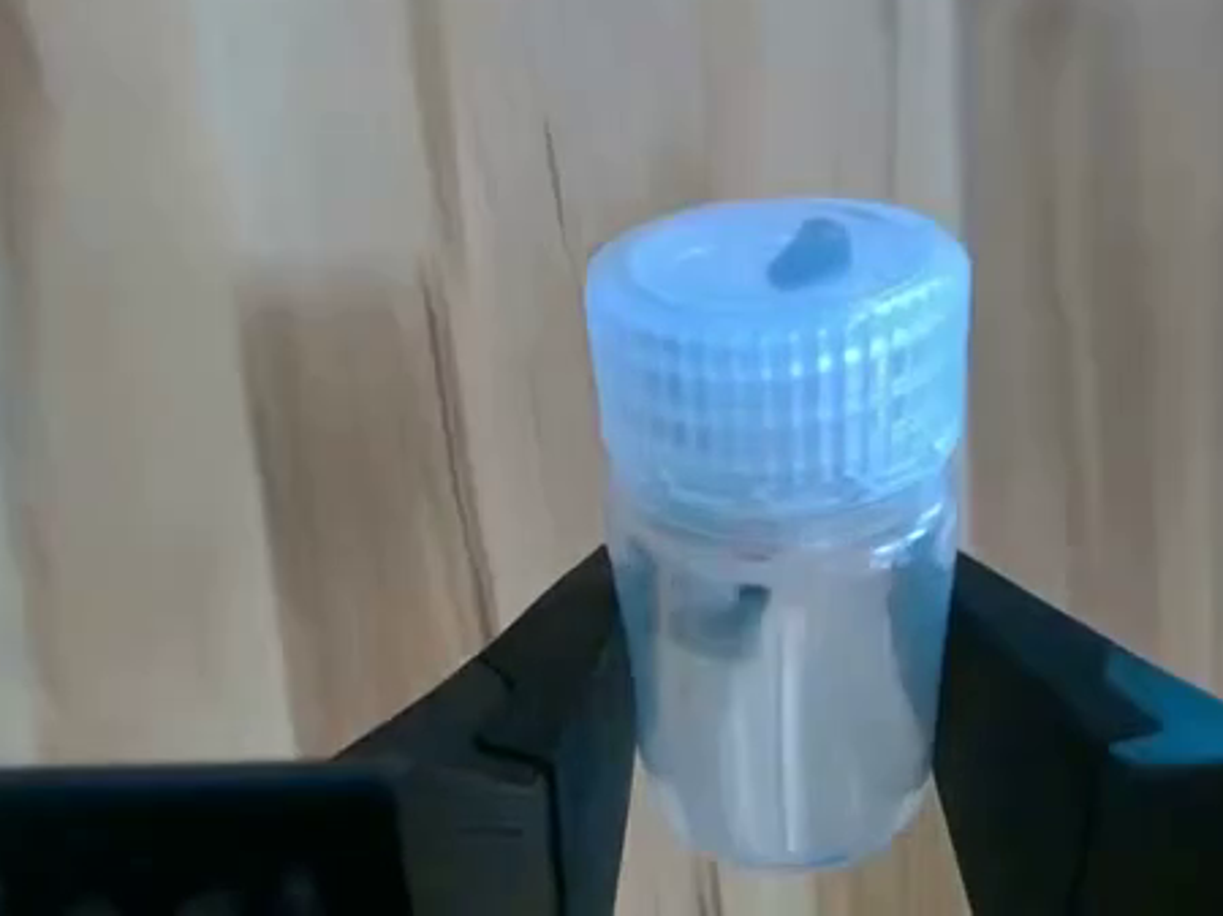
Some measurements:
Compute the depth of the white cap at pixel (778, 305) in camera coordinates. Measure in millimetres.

Approximately 76 millimetres.

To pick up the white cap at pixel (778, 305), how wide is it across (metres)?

About 0.035 metres across.

